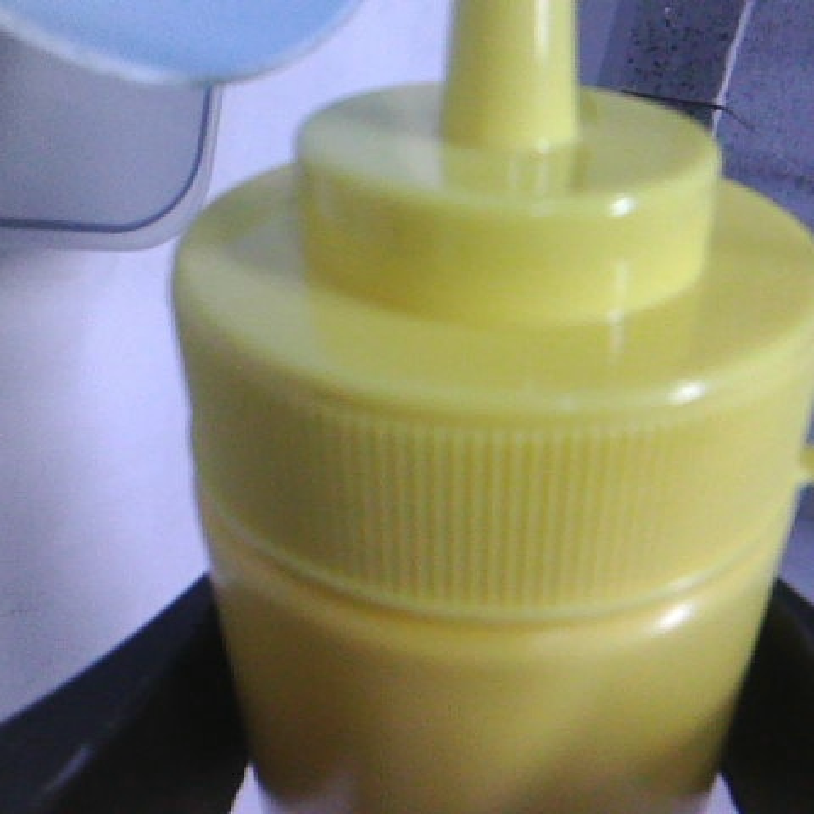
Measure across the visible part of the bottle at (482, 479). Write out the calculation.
Actual size ≈ 7.2 cm
Opposite edges: (246, 724), (758, 195)
Size in pixels = √((758 - 246)² + (724 - 195)²) = 736 px
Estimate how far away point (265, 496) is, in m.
0.068
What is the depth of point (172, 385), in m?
0.256
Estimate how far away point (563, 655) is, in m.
0.068
